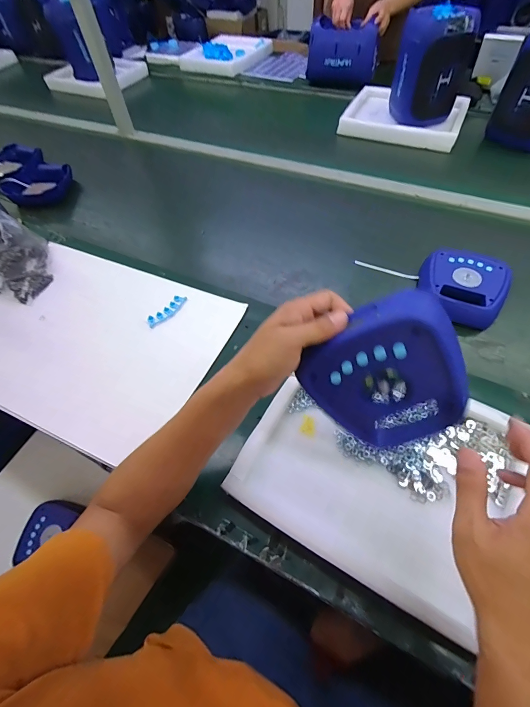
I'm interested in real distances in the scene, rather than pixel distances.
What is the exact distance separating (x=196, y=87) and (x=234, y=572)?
5.720 ft

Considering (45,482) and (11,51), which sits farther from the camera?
(11,51)

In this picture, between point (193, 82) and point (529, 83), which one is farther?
point (193, 82)

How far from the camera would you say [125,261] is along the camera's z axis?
757 millimetres

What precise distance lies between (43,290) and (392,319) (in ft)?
2.446

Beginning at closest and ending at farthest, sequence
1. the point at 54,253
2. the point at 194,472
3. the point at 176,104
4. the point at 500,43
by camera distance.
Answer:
the point at 194,472
the point at 54,253
the point at 500,43
the point at 176,104

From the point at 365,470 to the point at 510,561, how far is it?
22.1 centimetres

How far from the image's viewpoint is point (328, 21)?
45.40 inches

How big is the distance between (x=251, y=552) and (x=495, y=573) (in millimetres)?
283

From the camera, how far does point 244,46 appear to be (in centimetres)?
147.0

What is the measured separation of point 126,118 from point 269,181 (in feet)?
1.821

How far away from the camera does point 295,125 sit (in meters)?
1.413

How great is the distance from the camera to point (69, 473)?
3.060 ft

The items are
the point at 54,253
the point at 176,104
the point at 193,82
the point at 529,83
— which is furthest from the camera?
the point at 176,104

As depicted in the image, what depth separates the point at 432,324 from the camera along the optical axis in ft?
1.015

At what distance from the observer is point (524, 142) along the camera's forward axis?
0.943 m

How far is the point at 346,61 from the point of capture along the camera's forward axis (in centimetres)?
119.1

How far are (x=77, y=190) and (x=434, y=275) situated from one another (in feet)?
3.475

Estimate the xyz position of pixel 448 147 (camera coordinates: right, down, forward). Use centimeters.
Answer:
(53.1, -59.6, 96.3)

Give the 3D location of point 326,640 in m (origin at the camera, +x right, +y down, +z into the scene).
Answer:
(0.128, 0.596, 0.689)

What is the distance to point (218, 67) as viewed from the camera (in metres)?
1.430

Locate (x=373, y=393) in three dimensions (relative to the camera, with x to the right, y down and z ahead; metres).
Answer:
(0.123, 0.045, 0.374)

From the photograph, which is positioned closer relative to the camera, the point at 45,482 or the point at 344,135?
the point at 45,482
